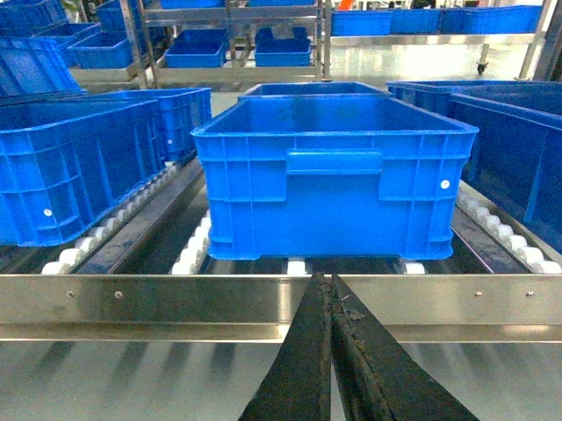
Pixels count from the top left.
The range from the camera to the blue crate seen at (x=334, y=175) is 0.399 m.
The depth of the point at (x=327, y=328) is 0.078 m.
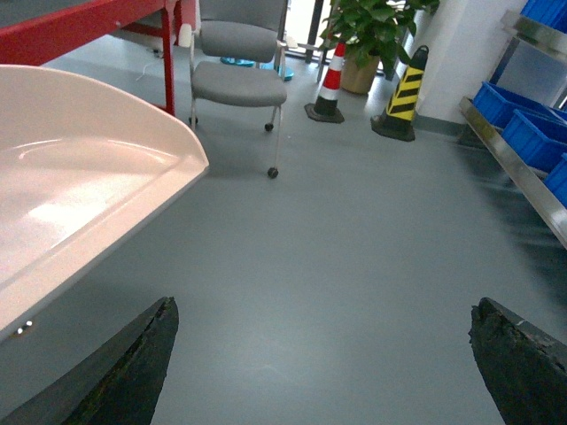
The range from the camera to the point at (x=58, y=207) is 0.251 m.
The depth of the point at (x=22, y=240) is 0.228 m.
